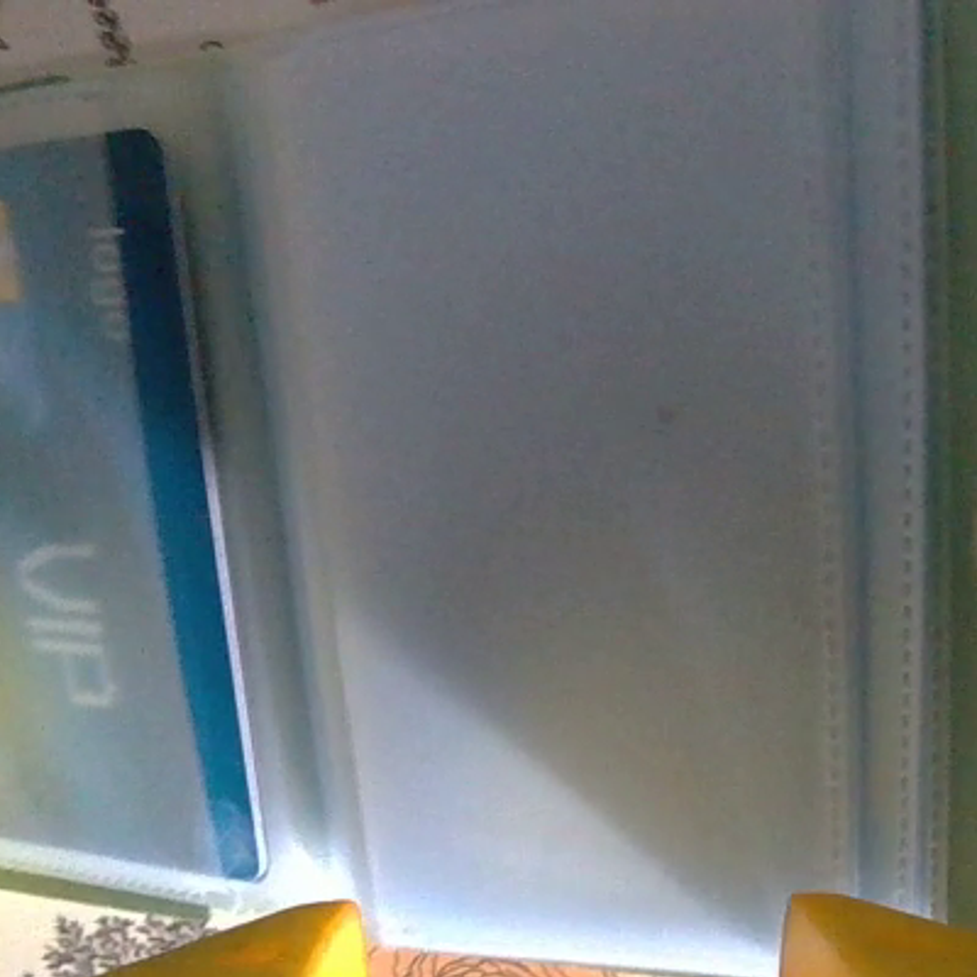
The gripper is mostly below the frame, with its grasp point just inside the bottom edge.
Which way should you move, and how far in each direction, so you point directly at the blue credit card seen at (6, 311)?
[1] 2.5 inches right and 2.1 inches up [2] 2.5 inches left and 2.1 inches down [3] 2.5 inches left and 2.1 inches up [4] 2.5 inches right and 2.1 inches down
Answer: [3] 2.5 inches left and 2.1 inches up
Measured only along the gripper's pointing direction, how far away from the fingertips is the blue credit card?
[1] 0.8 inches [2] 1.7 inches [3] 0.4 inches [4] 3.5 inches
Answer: [2] 1.7 inches
